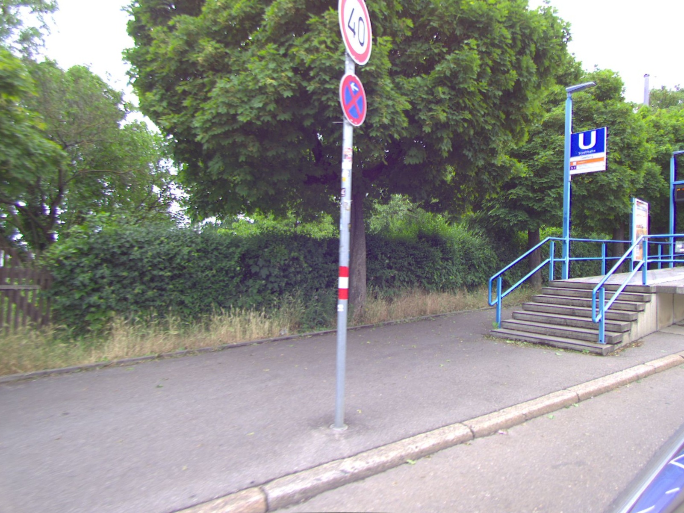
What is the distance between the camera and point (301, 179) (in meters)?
9.32

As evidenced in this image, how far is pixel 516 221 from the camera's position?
12.1 m

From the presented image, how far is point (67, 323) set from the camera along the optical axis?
19.8ft

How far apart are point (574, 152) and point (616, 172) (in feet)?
9.02

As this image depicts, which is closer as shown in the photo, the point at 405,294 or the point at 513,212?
the point at 405,294

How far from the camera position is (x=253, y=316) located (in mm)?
7021

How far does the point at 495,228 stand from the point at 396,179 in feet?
25.1

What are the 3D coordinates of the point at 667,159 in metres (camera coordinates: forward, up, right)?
(16.64, 3.66, 12.84)

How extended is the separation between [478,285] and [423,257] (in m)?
2.85

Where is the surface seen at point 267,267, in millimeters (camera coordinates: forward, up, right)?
(7905, -200, -1376)

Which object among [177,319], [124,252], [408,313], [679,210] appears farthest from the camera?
[679,210]

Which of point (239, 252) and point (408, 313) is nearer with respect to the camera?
point (239, 252)

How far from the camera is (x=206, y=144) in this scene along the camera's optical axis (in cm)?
586

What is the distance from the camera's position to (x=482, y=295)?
1115 centimetres

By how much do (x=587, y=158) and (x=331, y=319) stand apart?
6.67m

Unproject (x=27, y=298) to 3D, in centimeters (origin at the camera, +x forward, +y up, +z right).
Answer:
(585, -55, -433)

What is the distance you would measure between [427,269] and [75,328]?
26.7ft

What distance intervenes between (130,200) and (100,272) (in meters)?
4.94

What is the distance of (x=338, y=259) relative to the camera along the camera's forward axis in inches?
383

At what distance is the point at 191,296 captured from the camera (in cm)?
695

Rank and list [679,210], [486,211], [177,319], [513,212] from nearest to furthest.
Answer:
[177,319]
[513,212]
[486,211]
[679,210]

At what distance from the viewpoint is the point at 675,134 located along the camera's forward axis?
53.3ft

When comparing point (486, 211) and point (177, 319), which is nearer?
point (177, 319)
